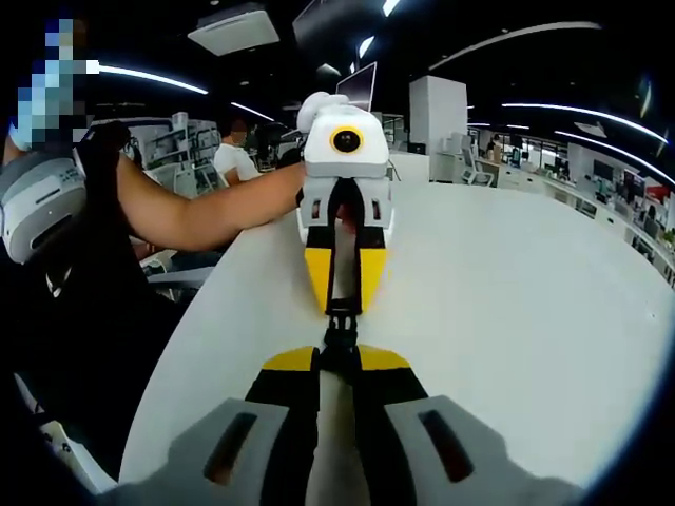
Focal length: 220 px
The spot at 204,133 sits 4572mm from the camera.
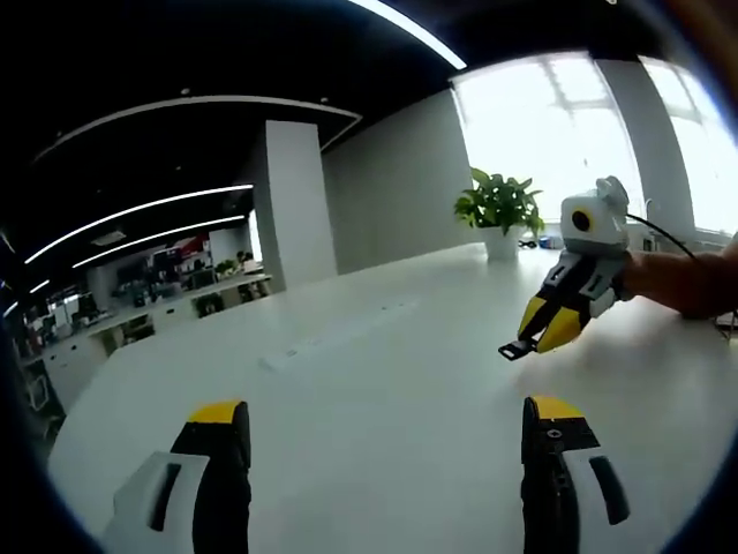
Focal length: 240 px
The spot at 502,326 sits 308mm from the camera.
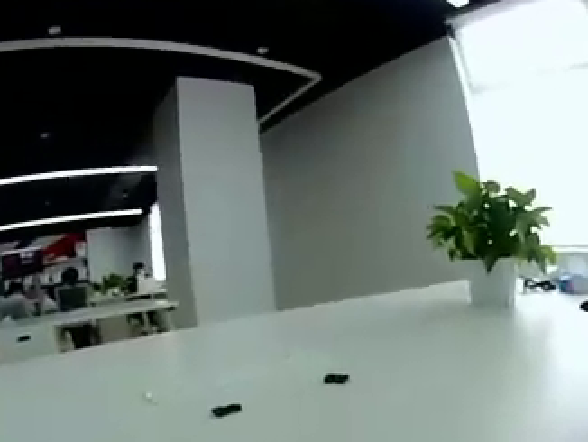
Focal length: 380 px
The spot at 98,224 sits 5084mm from the camera.
